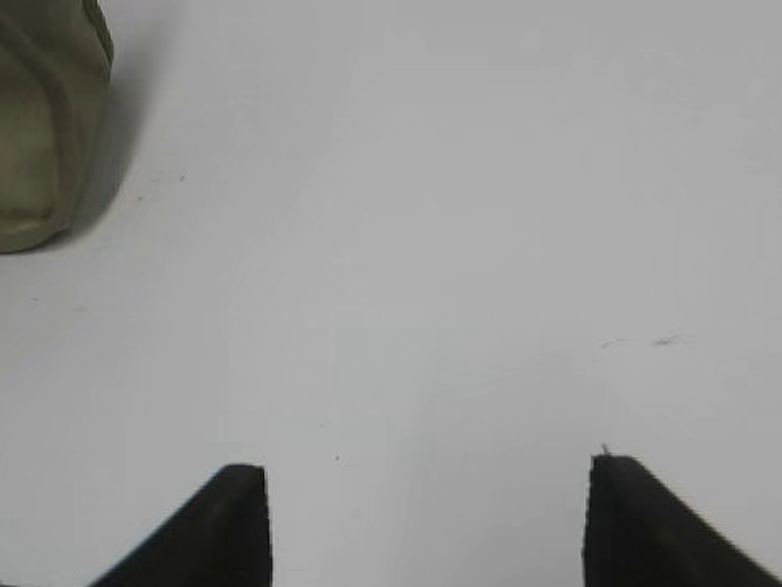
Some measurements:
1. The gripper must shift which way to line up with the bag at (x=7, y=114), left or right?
Going by the photo, left.
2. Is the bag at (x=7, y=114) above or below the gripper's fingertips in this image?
In the image, the bag at (x=7, y=114) is above the gripper's fingertips.
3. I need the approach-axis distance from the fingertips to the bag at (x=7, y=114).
That'd be 293 mm.
